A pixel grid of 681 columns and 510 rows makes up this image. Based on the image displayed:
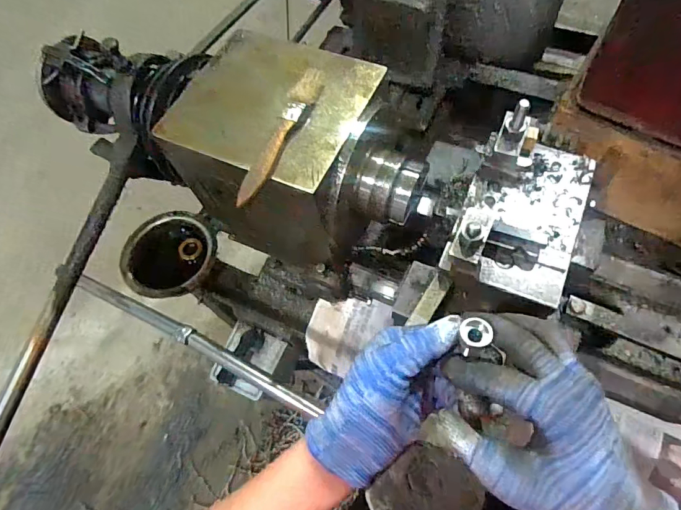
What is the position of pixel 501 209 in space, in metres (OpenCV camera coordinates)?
(0.164, -0.047, 0.437)

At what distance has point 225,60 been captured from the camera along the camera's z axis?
435 millimetres

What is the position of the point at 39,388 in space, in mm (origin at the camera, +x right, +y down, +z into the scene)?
(-904, 400, 1353)

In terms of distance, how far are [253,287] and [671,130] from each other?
0.578m

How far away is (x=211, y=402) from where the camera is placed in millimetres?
1328

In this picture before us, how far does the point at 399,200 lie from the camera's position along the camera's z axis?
0.404m

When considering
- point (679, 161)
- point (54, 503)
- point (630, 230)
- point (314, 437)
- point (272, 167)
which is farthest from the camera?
point (54, 503)

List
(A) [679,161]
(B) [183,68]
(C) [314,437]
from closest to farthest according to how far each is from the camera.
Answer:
(C) [314,437], (B) [183,68], (A) [679,161]

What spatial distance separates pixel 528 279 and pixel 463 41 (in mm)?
348

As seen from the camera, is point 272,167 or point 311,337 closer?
point 272,167

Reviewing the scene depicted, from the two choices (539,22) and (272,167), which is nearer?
(272,167)

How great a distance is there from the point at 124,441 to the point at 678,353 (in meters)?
1.422

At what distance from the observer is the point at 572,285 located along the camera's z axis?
518 millimetres

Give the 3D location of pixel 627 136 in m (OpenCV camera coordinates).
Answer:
(0.347, -0.144, 0.509)

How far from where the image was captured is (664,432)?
0.476 metres

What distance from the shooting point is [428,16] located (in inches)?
20.35

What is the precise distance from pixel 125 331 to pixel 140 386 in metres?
0.193

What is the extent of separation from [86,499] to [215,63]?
4.432 ft

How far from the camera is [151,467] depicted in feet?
4.151

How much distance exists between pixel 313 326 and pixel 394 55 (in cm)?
38.2

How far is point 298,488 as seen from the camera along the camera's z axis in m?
0.290

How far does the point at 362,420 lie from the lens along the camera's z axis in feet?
0.915

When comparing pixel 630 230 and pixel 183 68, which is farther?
pixel 630 230
